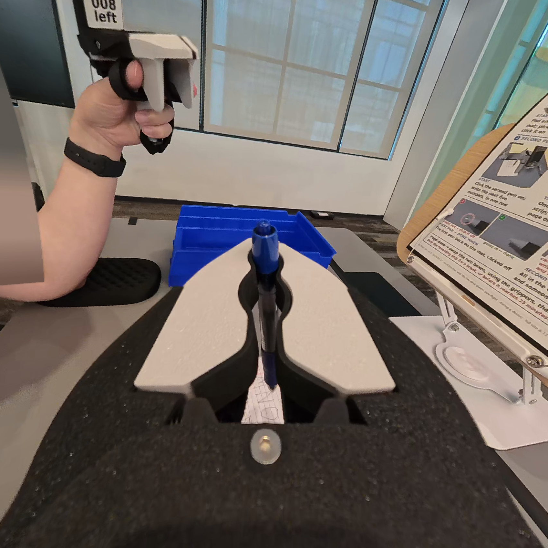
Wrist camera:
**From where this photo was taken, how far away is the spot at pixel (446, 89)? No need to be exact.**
2.7 m

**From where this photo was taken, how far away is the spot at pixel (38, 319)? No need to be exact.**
0.4 m

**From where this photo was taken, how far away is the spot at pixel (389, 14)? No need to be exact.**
2.4 m

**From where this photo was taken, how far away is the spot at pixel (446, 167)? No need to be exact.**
3.1 m

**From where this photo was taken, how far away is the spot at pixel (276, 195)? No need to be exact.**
3.1 m

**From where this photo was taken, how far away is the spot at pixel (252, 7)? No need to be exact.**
2.2 m

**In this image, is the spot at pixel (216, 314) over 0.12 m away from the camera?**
no

